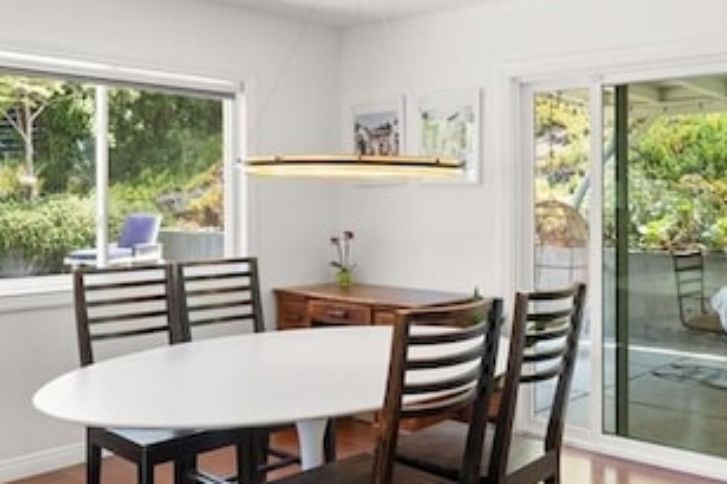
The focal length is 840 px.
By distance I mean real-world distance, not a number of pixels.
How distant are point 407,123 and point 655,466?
89.5 inches

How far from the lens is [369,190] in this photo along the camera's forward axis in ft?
17.1

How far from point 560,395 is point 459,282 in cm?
207

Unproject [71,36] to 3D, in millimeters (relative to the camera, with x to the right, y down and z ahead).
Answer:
(-1394, -982, 3933)

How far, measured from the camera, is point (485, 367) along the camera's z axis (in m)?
2.38

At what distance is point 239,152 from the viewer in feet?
15.8

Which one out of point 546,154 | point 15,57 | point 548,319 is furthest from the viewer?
point 546,154

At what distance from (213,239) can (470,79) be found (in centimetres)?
173

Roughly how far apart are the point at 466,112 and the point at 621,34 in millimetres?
960

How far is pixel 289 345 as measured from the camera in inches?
126

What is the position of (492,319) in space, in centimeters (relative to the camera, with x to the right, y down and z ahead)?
(35, 21, 236)

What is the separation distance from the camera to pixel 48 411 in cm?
228

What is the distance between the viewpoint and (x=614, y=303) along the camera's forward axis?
4.38 meters

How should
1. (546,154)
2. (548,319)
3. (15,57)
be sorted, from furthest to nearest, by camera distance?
(546,154)
(15,57)
(548,319)

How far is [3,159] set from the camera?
3901mm

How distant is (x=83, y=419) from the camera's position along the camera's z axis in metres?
2.17

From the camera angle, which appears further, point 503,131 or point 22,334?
point 503,131

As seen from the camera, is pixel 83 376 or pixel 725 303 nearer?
pixel 83 376

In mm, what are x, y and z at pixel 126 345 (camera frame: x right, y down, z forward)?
(-1208, 525, 4248)

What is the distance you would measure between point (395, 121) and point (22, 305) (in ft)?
7.85

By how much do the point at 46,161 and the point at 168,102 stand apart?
79cm

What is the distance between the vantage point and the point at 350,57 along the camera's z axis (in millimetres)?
5301

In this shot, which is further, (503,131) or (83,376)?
(503,131)
